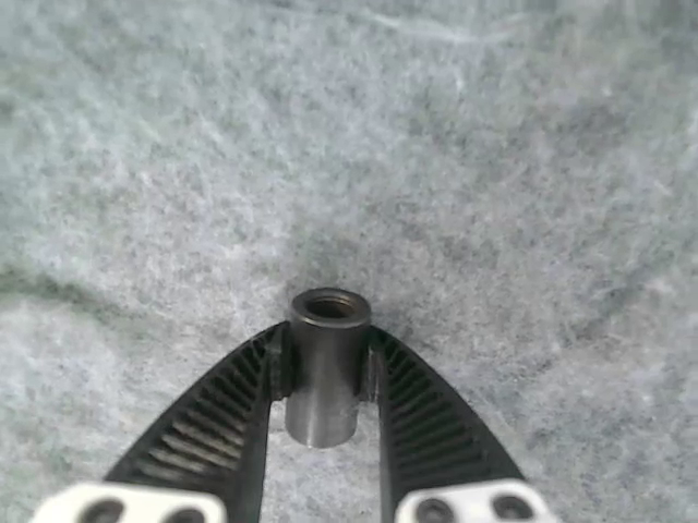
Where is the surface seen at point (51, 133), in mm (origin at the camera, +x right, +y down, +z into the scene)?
(-64, -27, 103)

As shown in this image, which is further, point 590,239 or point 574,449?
point 574,449

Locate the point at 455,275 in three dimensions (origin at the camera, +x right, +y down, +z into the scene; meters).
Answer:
(0.022, 0.003, 0.113)

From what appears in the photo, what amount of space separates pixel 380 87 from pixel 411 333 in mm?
57

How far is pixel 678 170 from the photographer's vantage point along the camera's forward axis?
103 mm

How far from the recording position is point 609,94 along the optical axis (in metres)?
0.099

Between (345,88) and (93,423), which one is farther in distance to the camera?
(93,423)

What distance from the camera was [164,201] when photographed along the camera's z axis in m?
0.108

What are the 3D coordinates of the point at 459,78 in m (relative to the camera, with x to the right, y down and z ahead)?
(0.020, -0.036, 0.098)

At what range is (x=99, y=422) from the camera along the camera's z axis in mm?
129

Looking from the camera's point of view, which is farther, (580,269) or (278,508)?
(278,508)

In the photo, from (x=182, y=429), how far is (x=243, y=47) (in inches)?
2.86

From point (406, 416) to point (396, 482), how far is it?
0.015 m

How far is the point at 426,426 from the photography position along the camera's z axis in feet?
0.298

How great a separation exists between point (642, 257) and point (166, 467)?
10.5 centimetres

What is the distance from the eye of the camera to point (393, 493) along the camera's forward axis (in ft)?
0.256

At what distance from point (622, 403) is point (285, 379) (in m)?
0.085

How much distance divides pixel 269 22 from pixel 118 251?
0.060 m

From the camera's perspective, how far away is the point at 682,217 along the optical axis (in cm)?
10.7

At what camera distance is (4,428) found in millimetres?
131

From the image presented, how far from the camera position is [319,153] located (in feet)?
0.340
